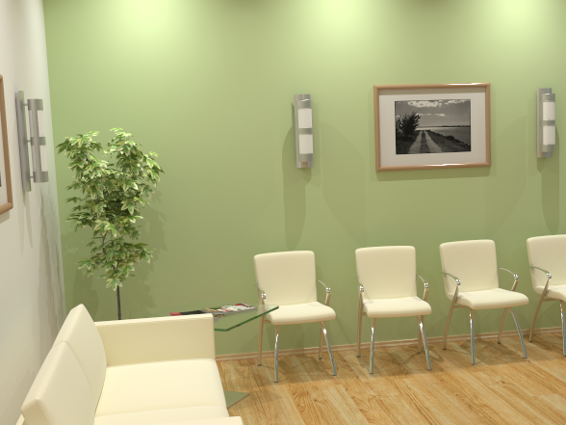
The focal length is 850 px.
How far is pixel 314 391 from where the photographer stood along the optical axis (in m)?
6.02

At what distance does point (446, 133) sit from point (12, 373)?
407 centimetres

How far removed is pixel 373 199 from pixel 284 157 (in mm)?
813

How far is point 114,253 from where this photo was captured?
6148mm

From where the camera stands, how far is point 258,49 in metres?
6.77

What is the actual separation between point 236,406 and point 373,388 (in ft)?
3.25

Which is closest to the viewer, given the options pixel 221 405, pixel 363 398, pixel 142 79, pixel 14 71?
pixel 221 405

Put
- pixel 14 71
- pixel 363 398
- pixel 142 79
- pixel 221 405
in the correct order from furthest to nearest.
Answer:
pixel 142 79, pixel 363 398, pixel 14 71, pixel 221 405

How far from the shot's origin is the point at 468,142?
7078 millimetres

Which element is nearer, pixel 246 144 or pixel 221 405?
pixel 221 405

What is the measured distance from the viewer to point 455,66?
23.0 feet

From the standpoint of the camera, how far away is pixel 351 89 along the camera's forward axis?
690 centimetres

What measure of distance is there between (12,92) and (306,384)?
9.39 ft

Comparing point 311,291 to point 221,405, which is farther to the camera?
point 311,291

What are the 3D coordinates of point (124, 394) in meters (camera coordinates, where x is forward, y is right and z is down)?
(4.45, -0.82, 0.94)

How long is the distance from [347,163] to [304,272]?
960mm

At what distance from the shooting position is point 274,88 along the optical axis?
269 inches

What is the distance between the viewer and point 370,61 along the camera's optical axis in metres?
6.90

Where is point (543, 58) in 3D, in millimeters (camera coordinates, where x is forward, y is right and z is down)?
(7104, 2192, -1297)

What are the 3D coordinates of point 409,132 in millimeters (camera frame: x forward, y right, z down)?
(7001, 1044, -658)

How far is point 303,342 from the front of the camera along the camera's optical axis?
704 centimetres

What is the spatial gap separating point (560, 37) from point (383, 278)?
8.35 ft
